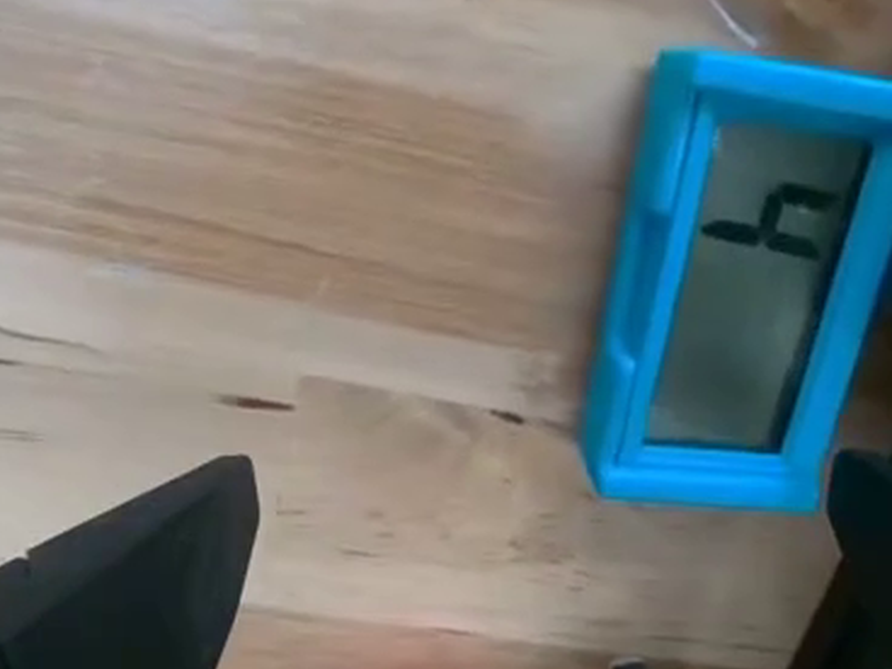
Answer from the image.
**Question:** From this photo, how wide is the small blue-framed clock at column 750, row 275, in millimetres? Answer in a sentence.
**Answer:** In reality, the small blue-framed clock at column 750, row 275 is 38 millimeters wide.

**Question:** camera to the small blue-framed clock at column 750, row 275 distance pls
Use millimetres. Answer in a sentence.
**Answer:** The camera is separated from the small blue-framed clock at column 750, row 275 by 111 millimeters.

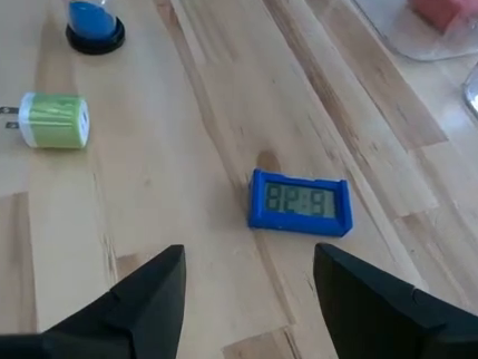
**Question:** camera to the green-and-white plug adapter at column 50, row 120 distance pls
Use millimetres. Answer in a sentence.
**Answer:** The camera is separated from the green-and-white plug adapter at column 50, row 120 by 216 millimeters.

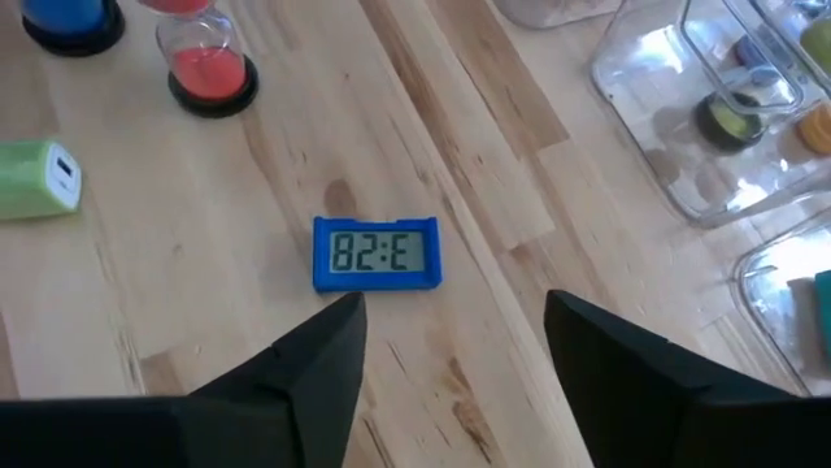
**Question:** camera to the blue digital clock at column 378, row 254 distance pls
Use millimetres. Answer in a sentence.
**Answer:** The camera is separated from the blue digital clock at column 378, row 254 by 208 millimeters.

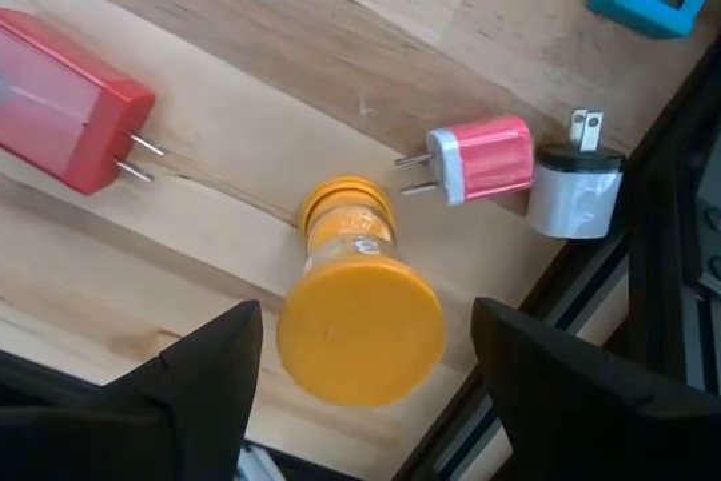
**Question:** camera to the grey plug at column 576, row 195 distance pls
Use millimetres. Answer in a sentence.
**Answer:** The camera is separated from the grey plug at column 576, row 195 by 169 millimeters.

